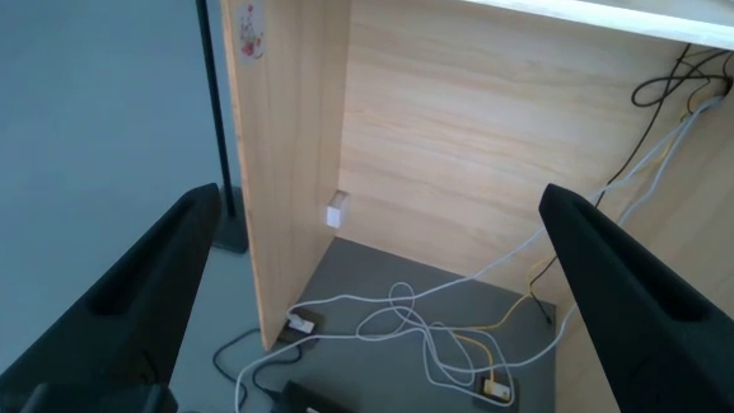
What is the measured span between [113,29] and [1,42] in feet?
1.816

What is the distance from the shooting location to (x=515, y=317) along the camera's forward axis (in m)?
1.259

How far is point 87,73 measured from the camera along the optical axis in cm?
205.7

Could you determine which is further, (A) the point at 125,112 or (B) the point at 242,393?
(A) the point at 125,112

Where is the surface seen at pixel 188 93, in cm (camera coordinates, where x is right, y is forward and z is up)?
(-84.5, 198.5, 53.8)

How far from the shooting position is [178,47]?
224.3 centimetres

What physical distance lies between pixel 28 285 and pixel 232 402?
0.749 meters

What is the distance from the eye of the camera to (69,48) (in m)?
2.202

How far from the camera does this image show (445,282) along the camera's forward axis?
1325 millimetres

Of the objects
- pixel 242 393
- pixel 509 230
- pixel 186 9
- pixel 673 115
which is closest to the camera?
pixel 673 115

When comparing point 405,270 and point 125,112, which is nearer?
point 405,270

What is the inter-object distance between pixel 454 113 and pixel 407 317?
59.4cm

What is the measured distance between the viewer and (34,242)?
1.345 metres

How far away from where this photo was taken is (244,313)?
1.205 metres

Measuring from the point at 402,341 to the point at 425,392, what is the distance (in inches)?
5.81

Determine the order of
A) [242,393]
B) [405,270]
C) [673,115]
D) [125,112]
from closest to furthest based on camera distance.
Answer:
[673,115] < [242,393] < [405,270] < [125,112]

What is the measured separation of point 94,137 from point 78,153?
0.350 ft

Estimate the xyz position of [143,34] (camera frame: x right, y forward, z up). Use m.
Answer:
(-1.248, 2.323, 0.959)

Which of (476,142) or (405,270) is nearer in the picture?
(476,142)

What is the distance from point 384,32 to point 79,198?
1.272m

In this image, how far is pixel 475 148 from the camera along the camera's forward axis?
1074mm

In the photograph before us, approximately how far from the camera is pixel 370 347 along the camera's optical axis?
3.836ft

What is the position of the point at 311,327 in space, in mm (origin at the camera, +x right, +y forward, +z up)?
(-157, 1185, -342)
